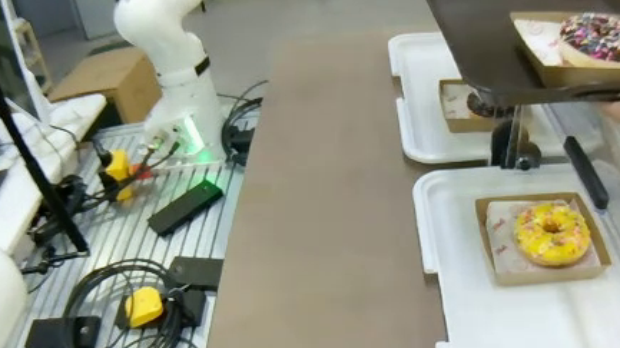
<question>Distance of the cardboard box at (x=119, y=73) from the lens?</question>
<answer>around 8.0 ft</answer>
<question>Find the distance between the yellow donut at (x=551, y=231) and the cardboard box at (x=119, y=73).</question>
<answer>around 8.5 ft</answer>
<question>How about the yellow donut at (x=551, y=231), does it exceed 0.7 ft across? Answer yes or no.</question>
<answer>no</answer>
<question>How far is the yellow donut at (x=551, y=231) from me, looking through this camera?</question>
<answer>around 2.0 ft</answer>
